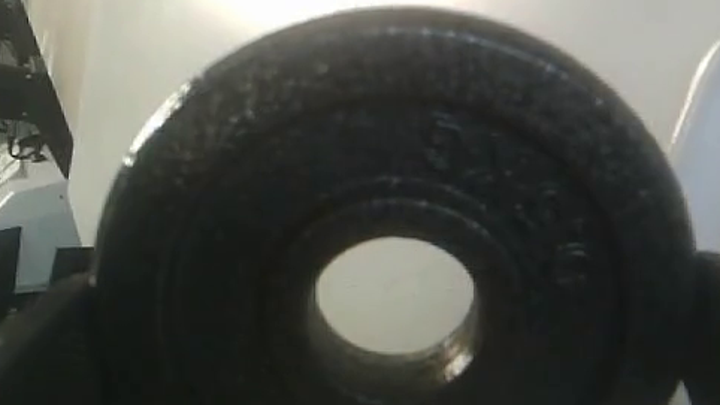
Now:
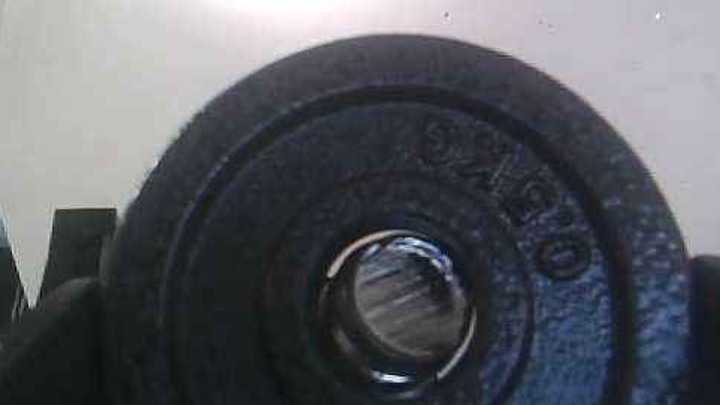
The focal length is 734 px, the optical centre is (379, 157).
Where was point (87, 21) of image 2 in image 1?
[147, 71]
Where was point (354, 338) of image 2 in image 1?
moved
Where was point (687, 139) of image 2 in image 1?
hidden
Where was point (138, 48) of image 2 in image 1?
hidden
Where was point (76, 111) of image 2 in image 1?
hidden
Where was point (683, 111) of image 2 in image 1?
hidden
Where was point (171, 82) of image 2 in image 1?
hidden
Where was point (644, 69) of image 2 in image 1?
hidden
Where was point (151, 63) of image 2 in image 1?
hidden
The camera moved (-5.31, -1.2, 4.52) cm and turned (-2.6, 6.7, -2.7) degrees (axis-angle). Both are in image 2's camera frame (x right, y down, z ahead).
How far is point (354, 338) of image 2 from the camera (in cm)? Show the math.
Same point in image 1: it moved, so can't triangulate
Depth by eye ≈ 9.1 cm
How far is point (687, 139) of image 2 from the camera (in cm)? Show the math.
Same point in image 1: hidden, so can't triangulate
Depth by eye ≈ 21.8 cm
